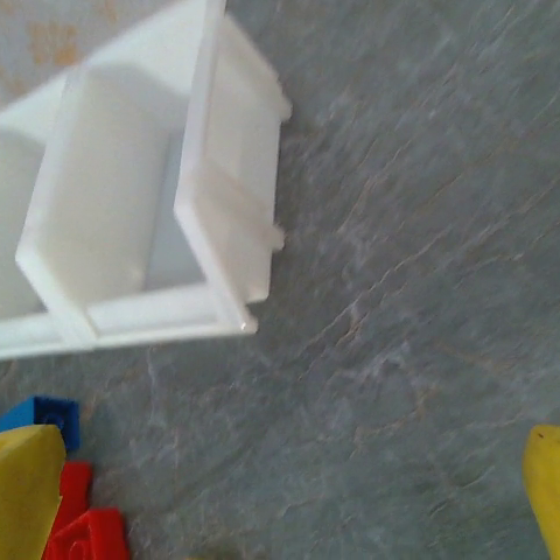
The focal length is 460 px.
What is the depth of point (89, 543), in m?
0.232
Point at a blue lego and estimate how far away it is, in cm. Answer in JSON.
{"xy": [40, 408], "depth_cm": 28.3}
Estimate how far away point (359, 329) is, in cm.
21.5
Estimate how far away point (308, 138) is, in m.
0.276
